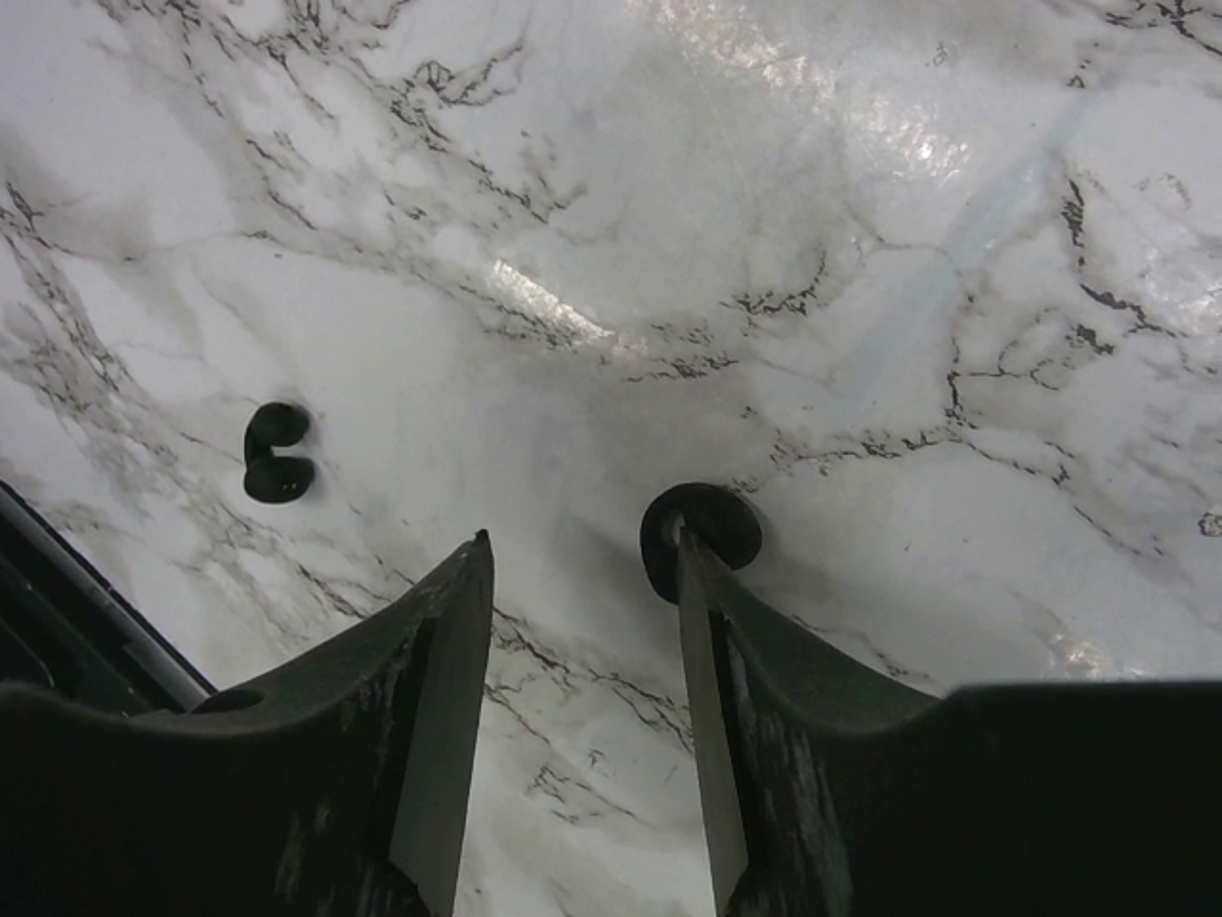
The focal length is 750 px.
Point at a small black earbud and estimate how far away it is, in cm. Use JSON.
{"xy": [277, 478], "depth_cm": 19.6}
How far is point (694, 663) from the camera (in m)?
0.126
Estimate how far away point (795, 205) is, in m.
0.140
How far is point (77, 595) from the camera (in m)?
0.274
